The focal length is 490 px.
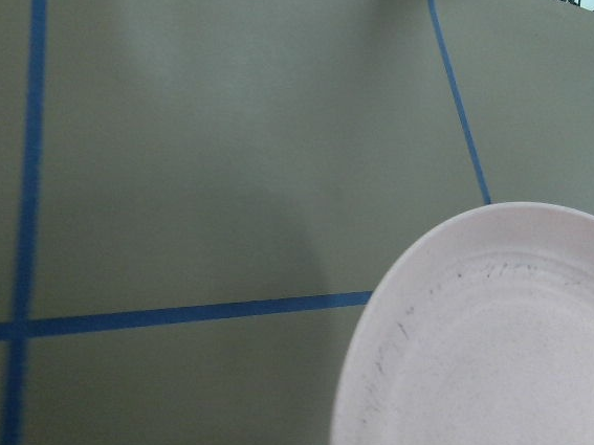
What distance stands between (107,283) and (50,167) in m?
0.080

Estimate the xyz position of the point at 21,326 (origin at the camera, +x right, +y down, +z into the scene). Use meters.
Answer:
(-0.151, 0.057, 0.267)

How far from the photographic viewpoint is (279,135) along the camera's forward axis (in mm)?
382

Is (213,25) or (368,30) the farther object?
(368,30)

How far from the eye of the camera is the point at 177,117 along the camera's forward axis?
0.348 meters

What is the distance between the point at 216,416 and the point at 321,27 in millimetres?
333

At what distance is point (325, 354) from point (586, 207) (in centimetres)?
37.0

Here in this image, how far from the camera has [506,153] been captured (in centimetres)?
49.9

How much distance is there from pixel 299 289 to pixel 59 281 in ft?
0.506

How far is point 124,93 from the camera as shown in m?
0.335

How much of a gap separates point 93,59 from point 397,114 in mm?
258

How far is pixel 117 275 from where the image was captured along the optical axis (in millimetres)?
297

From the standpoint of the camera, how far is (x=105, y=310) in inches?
11.34

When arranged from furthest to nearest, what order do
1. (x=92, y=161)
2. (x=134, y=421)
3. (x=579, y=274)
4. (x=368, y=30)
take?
(x=368, y=30), (x=92, y=161), (x=134, y=421), (x=579, y=274)

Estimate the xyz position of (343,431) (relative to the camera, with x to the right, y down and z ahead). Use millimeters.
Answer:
(16, 74, 174)

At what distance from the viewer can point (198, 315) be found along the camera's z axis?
0.311m

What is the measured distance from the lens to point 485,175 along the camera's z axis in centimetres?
47.4

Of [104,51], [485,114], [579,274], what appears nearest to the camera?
[579,274]

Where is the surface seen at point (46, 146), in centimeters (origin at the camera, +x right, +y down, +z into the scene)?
(-15.5, -4.7, 30.1)

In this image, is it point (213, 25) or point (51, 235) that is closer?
point (51, 235)

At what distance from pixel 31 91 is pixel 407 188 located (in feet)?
0.960

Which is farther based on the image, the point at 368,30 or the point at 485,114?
the point at 485,114

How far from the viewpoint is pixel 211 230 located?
0.333 meters
